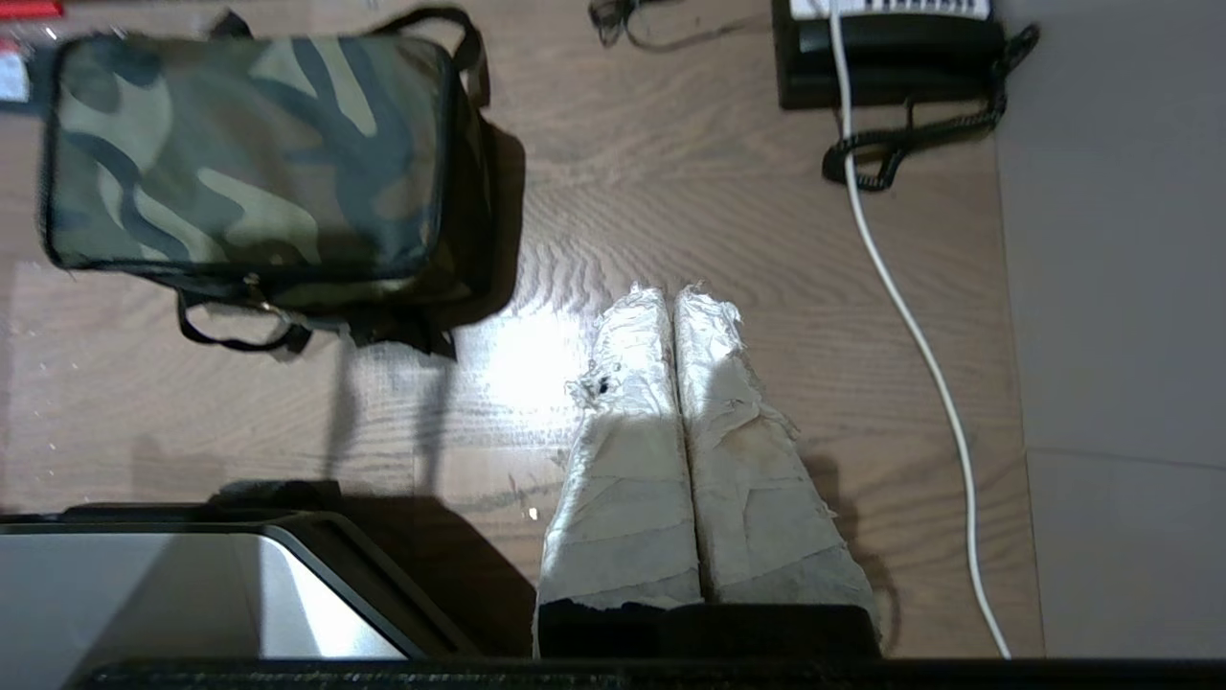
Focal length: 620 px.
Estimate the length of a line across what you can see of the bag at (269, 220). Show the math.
Actual size ≈ 28.7 cm
Edge pixels: (254, 39), (280, 346)
Size in the image = √((280 - 254)² + (346 - 39)²) = 308 px
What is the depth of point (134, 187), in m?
0.476
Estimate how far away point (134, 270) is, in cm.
47.8
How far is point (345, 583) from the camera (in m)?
0.370
